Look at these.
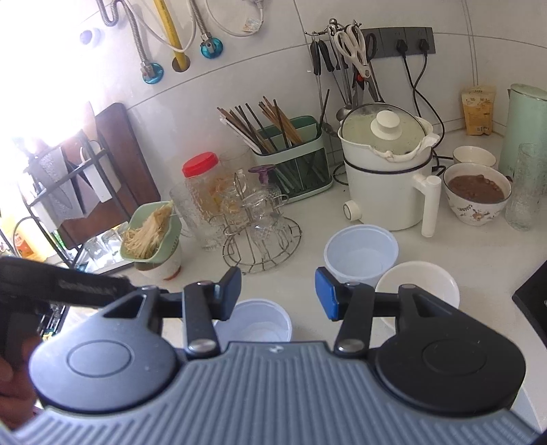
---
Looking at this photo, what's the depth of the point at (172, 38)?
41.2 centimetres
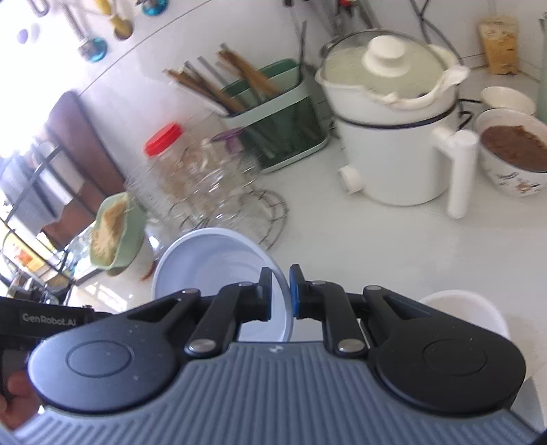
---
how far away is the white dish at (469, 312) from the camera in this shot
17.4 centimetres
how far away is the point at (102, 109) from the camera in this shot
42.5 centimetres
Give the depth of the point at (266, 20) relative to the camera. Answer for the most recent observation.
38.0 centimetres
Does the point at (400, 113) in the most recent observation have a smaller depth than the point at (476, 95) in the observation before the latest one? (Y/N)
Y
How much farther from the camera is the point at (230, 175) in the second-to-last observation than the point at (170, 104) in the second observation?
10.0 centimetres
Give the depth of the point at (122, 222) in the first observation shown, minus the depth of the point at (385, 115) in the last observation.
36.7 centimetres
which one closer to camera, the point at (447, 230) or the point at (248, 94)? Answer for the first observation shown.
the point at (447, 230)
